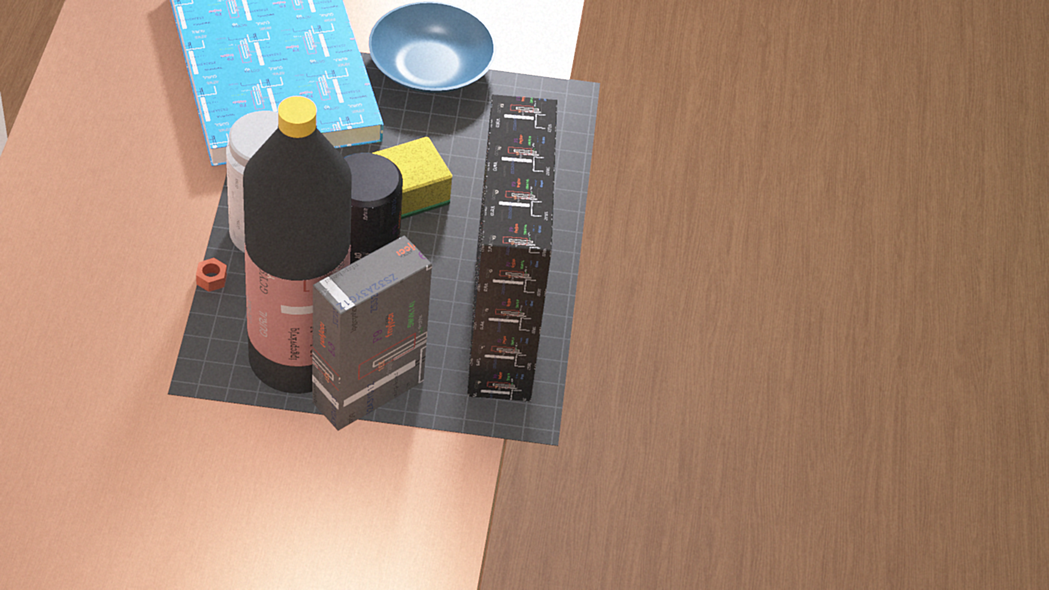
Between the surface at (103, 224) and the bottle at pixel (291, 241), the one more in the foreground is the bottle at pixel (291, 241).
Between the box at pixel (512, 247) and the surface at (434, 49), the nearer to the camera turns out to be the box at pixel (512, 247).
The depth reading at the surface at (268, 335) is 1.8 metres.
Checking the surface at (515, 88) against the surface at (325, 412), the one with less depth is the surface at (325, 412).
